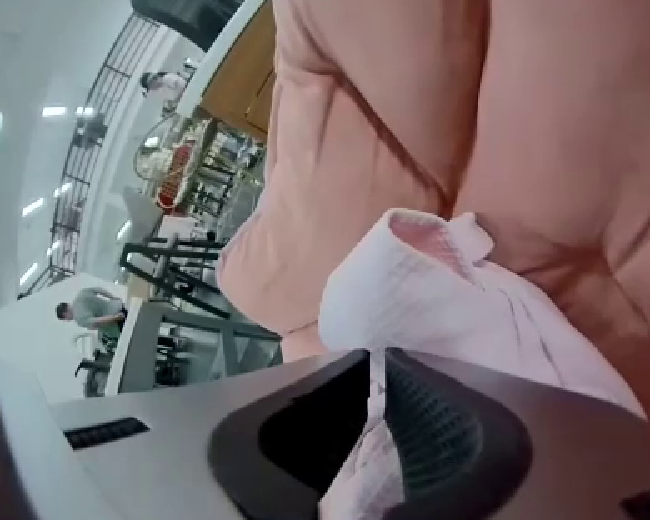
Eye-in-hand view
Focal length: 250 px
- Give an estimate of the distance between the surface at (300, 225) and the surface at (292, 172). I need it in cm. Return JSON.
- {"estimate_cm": 5.9}
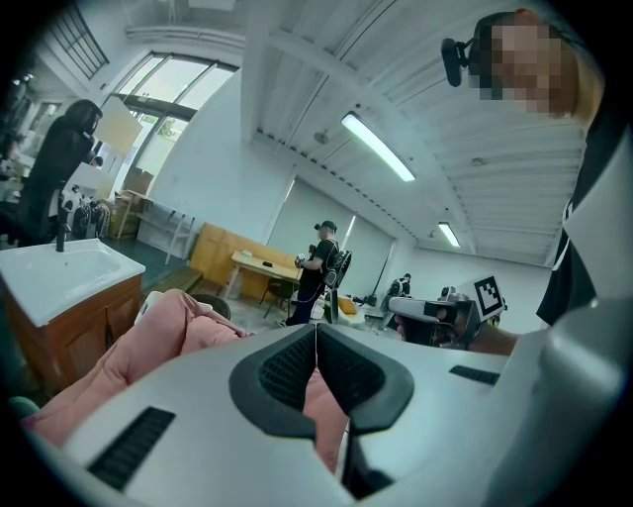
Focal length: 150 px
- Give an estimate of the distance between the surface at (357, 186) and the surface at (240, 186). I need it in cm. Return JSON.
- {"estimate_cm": 255.1}
